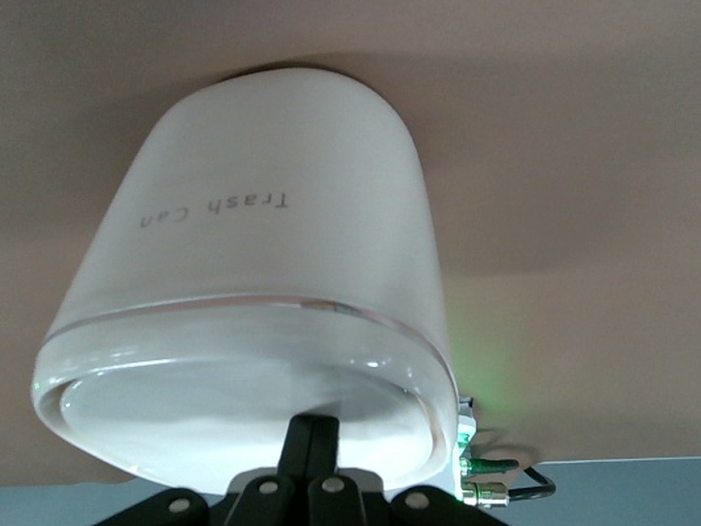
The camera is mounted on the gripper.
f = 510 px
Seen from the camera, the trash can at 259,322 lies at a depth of 12.7 cm.
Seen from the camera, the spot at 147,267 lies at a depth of 14.4 cm.
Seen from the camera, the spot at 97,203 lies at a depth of 27.6 cm.
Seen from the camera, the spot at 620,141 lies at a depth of 23.6 cm.
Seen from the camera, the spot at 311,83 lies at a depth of 19.7 cm.
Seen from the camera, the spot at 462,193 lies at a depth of 26.6 cm.
